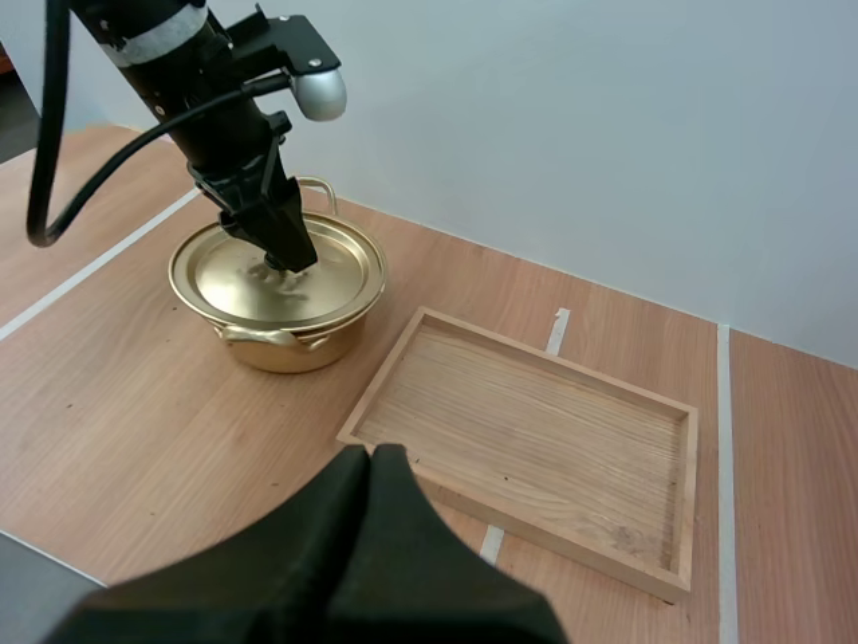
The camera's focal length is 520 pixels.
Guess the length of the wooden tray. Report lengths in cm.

I'd put the wooden tray at 26.0 centimetres.

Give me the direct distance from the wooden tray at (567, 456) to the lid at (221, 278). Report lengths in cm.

They're about 31.1 centimetres apart.

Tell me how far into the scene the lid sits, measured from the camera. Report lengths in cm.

Its depth is about 41.6 centimetres.

